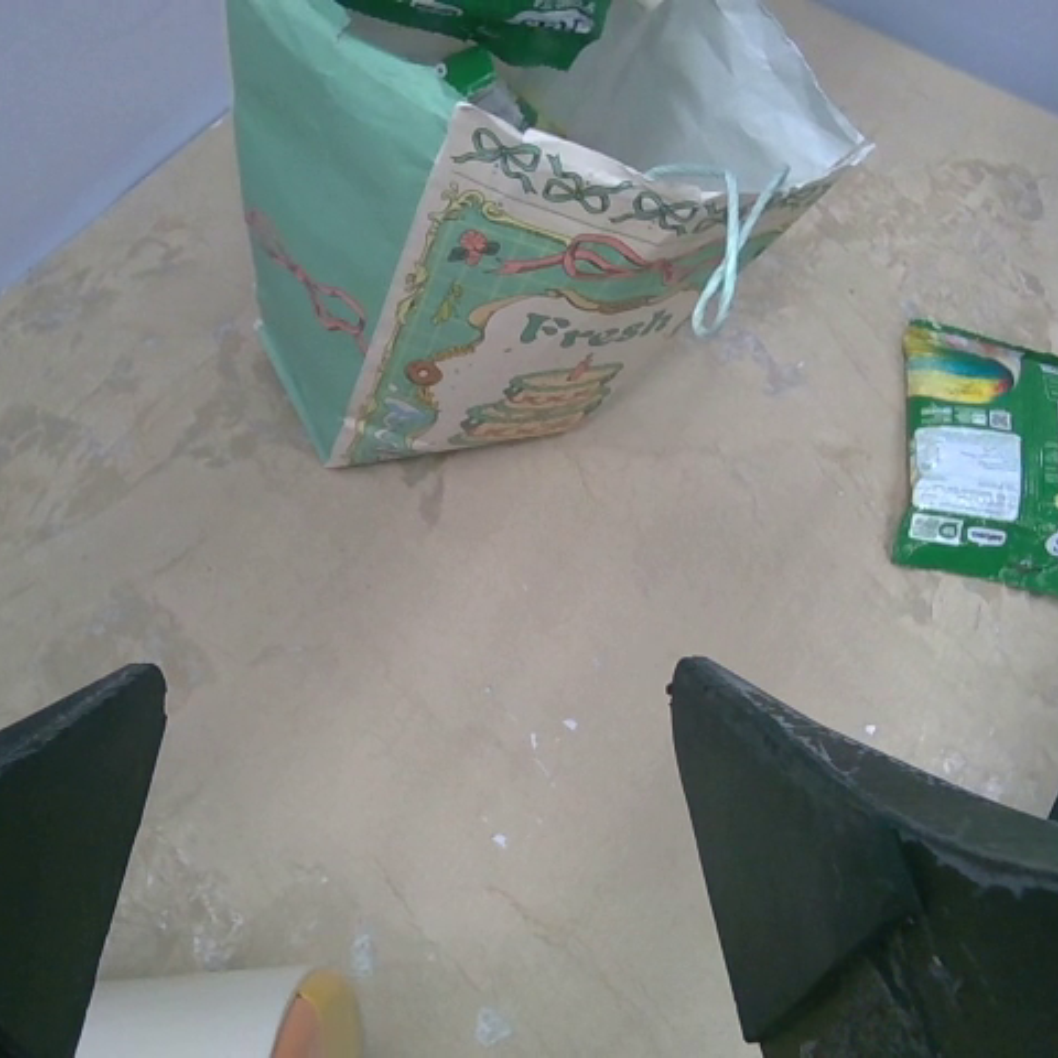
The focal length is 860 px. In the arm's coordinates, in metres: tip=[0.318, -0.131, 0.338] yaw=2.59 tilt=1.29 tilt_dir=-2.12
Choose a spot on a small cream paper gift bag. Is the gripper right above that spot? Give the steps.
Small cream paper gift bag: pixel (474, 331)
Where the gripper would land: (451, 866)
Gap right in the image: about 0.013 m
Gap up in the image: about 0.221 m
Image right, in the arm's axes = (cos(yaw), sin(yaw)) = (cos(2.59), sin(2.59)) = (-0.852, 0.524)
Image up, in the arm's axes = (-sin(yaw), cos(yaw)) = (-0.524, -0.852)
Move = gap right * image right + gap up * image up = 0.013 * (-0.852, 0.524) + 0.221 * (-0.524, -0.852) = (-0.127, -0.181) m
New position = tip + move = (0.318, -0.131) + (-0.127, -0.181) = (0.191, -0.312) m
Distance to move = sqrt((-0.127)^2 + (-0.181)^2) = 0.221 m
Lined up (within 0.02 m)? 0.221 >= 0.02, so no
